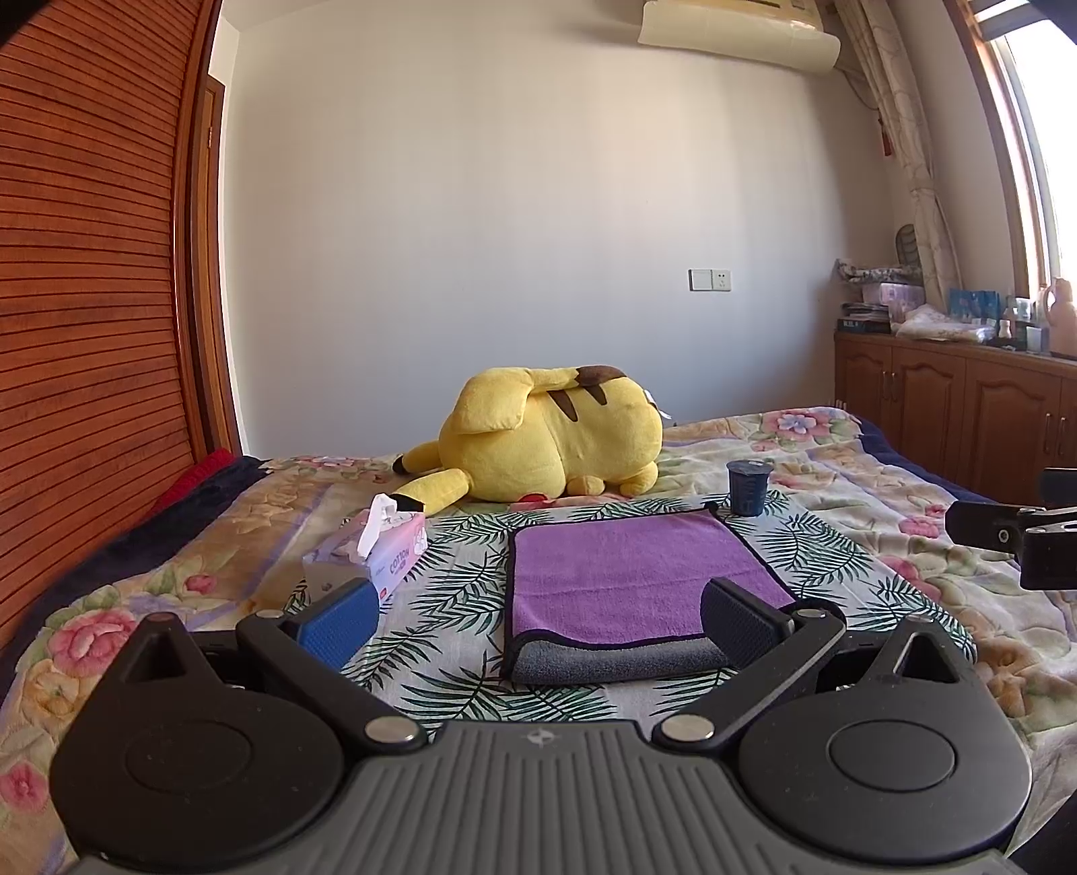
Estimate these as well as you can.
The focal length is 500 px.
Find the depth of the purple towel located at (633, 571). 52.6 cm
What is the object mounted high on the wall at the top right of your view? It is an air conditioner.
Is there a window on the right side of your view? Yes, there is a bright window on the right side.
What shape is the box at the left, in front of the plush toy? A rectangular box
